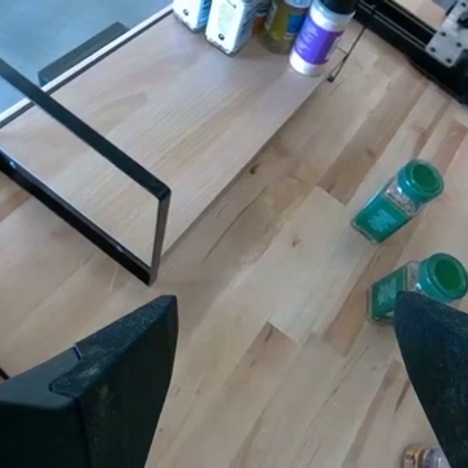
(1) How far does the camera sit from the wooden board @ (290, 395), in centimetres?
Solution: 40.2 cm
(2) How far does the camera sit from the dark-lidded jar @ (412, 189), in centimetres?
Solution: 41.2 cm
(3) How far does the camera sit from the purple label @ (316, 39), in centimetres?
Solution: 48.2 cm
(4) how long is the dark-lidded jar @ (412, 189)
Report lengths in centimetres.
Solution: 10.8 cm
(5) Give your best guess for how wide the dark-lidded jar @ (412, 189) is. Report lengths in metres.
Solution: 0.043 m
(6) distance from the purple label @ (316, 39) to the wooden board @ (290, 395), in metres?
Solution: 0.389 m
